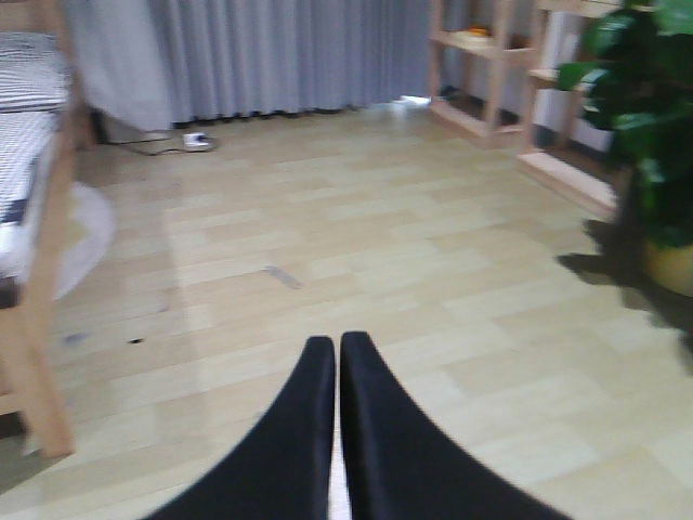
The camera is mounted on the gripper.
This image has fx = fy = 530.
the spot at pixel column 614, row 31 compared to the spot at pixel column 309, row 164, nearer: the spot at pixel column 614, row 31
the spot at pixel column 425, row 185 depth value: 8.0 ft
distance from the spot at pixel column 425, row 185 to the spot at pixel column 223, row 165: 3.3 ft
the spot at pixel column 524, row 263 depth estimate: 6.1 ft
proximity winner the spot at pixel column 64, row 269 vs the spot at pixel column 269, row 181: the spot at pixel column 64, row 269
viewer distance to the spot at pixel column 223, row 165: 8.7 ft
straight-line distance the spot at pixel column 614, row 31 to the spot at pixel column 269, row 181: 4.8 ft
spatial distance the spot at pixel column 309, row 164 to the spot at pixel column 64, row 269: 4.1 ft
